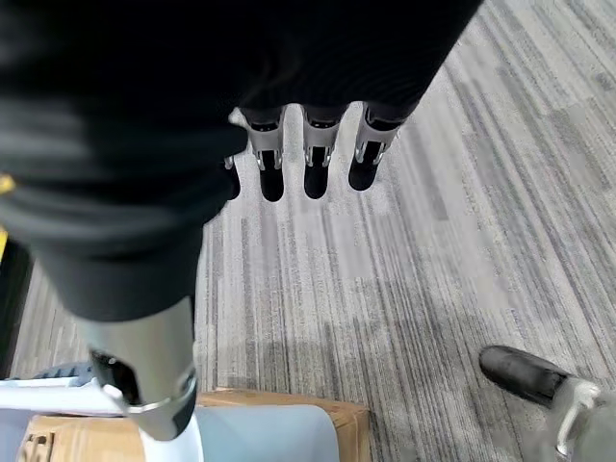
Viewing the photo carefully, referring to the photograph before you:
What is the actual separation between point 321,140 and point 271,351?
528mm

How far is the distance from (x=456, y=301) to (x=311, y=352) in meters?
0.27

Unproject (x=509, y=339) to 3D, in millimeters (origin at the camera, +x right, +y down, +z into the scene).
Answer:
(342, 148, 483)

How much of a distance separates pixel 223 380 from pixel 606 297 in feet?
2.19

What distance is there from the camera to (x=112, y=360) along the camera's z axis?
0.07 m

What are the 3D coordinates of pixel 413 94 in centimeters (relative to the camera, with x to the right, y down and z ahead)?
(3.3, -4.1, 8.4)

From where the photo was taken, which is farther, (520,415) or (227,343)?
(227,343)

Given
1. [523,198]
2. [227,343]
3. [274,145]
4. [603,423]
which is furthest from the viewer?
[227,343]

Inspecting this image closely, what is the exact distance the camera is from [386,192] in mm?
639

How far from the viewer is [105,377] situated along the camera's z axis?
7.0 centimetres

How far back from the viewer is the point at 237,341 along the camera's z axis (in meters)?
0.65

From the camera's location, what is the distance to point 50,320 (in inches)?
37.61

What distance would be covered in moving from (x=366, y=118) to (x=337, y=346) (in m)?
0.50

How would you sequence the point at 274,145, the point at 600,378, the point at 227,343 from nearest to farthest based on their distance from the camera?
1. the point at 274,145
2. the point at 600,378
3. the point at 227,343

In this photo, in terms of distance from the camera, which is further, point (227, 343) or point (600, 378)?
point (227, 343)

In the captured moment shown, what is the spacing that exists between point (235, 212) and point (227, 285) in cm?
19.7

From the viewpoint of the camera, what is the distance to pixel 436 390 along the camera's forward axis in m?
0.49

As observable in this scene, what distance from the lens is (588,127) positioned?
1.751ft

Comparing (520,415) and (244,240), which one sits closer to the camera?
(520,415)

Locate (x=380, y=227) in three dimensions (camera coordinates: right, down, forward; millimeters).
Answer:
(177, -37, 617)

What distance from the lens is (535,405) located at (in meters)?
0.44

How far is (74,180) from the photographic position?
0.05 metres

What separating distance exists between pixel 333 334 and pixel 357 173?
18.07 inches
